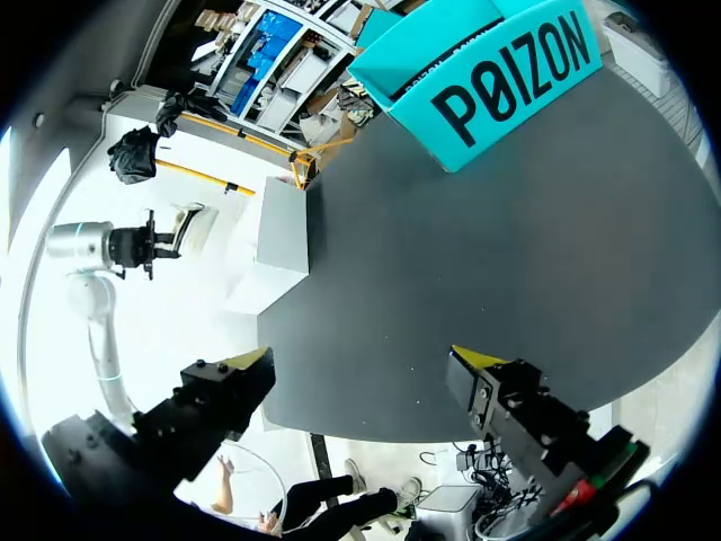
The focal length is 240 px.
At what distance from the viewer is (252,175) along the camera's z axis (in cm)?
211.0

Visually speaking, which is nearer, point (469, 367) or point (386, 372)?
point (469, 367)

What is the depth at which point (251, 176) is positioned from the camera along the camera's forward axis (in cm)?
211.6

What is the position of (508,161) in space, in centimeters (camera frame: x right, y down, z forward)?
(20.2, -14.8, 25.9)

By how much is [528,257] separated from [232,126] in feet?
8.284

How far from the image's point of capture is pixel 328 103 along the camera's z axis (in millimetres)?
1820

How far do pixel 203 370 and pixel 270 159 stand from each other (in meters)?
2.462

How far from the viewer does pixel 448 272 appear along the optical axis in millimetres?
306

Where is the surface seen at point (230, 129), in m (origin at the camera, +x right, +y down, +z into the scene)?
(-1.167, -1.236, 1.590)

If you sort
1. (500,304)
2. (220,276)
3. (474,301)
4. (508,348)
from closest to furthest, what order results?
(508,348) < (500,304) < (474,301) < (220,276)

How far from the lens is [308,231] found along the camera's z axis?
0.632 meters

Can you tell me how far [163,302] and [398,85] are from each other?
172.5 cm

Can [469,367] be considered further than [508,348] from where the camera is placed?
No

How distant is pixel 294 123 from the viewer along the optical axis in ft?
7.285

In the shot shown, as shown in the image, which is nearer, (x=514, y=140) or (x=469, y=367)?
(x=469, y=367)

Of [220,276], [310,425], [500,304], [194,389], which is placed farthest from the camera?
[220,276]

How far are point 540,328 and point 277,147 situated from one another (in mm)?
2330

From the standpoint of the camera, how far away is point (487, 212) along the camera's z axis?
10.92 inches

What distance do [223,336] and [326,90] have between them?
249.0 centimetres

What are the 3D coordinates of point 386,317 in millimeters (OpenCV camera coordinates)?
(39, 77, 370)

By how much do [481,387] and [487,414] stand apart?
1.2 centimetres

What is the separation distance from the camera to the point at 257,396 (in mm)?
91

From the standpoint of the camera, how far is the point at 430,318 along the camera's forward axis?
12.27 inches
